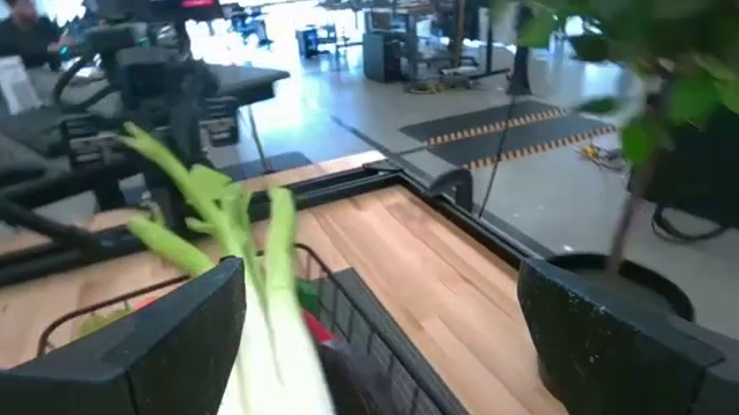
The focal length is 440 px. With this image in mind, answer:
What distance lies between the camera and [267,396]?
20.0 cm

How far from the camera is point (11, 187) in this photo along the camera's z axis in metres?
0.762

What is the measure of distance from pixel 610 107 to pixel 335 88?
16.709ft

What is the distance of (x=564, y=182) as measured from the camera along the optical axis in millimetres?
2689

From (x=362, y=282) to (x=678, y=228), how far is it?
6.972 feet

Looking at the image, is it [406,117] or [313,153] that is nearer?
[313,153]

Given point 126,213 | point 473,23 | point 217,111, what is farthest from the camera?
point 473,23

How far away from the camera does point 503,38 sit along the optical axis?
493.9 centimetres

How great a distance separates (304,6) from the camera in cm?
494.0

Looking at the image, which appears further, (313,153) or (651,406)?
(313,153)

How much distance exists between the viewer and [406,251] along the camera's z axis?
0.620m

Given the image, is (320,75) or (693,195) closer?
(693,195)

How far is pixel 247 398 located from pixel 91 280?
518 mm

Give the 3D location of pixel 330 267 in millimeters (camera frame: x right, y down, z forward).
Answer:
(-54, 81, 591)

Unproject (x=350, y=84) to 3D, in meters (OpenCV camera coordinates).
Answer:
(-0.237, -1.486, 5.282)

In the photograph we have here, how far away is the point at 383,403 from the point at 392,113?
13.343 ft

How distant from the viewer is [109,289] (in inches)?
22.60

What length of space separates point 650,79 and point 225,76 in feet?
3.551

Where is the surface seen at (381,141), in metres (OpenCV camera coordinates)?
(0.092, -0.528, 3.521)

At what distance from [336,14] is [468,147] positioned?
2.752 metres

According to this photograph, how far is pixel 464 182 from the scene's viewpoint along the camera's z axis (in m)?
0.755

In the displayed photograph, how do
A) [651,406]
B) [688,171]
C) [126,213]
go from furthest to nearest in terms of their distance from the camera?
[688,171] > [126,213] > [651,406]

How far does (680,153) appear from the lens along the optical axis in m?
2.189
